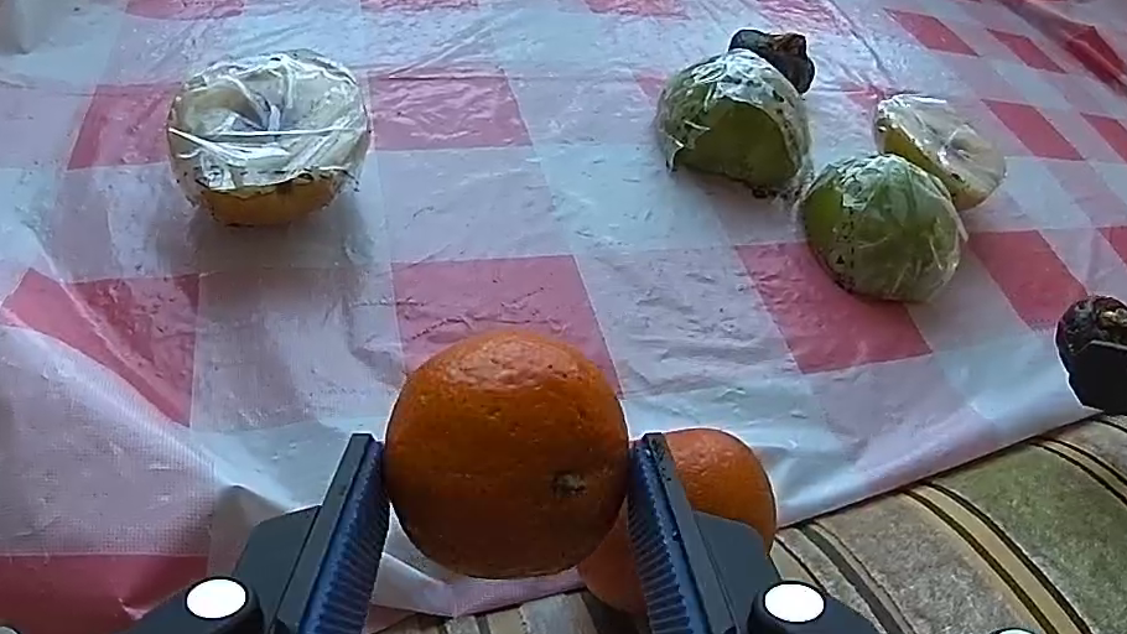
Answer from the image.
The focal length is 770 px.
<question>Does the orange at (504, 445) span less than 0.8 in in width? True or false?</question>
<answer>false</answer>
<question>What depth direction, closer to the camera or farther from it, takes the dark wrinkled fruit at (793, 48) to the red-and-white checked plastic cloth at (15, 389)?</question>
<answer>closer</answer>
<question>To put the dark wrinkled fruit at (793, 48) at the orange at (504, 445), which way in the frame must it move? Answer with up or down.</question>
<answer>down</answer>
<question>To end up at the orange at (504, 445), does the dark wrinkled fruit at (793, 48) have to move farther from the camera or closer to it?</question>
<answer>closer</answer>
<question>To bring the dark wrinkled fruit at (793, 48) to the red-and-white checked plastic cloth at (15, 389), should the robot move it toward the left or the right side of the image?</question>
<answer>left</answer>
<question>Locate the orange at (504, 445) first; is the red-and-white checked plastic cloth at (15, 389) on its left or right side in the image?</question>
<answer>left</answer>
